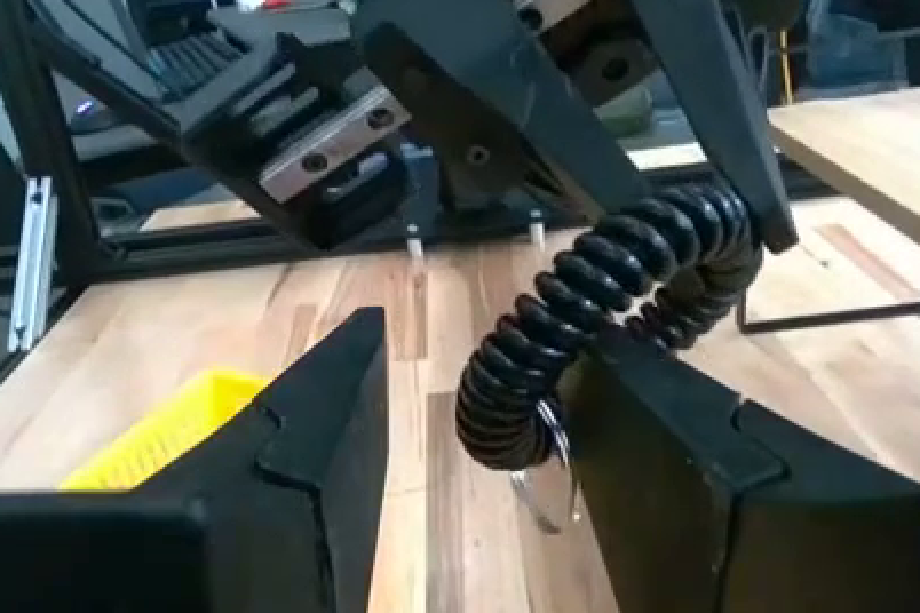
### Would the fingertips stop short of the yellow basket at pixel column 213, row 396 with the gripper advancing 14 cm?
Yes.

### Seen from the camera, does the yellow basket at pixel column 213, row 396 appear closer or farther than the black coil keychain?
Farther.

### Where the black coil keychain is the reference, is the yellow basket at pixel column 213, row 396 right or left of it in the photo?
Left.

### In the camera image, is the black coil keychain up or down from the yellow basket at pixel column 213, row 396?
Up.

